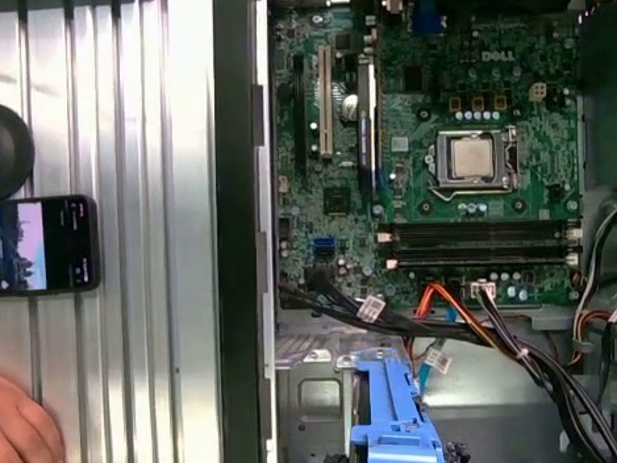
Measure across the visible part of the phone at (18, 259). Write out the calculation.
True size ≈ 7.8 cm
Endpoints: (15, 199), (21, 294)
Size in the image = √((21 - 15)² + (294 - 199)²) = 95 px
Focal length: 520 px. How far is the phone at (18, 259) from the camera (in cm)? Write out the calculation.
Distance = focal length × true size / size in the image = 520 × 7.8 / 95 = 42.7 cm
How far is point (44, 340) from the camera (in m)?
0.438
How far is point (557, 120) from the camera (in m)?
0.418
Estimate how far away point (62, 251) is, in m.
0.424
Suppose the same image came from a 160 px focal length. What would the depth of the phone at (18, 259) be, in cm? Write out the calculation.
Distance = focal length × true size / size in the image = 160 × 7.8 / 95 = 13.1 cm
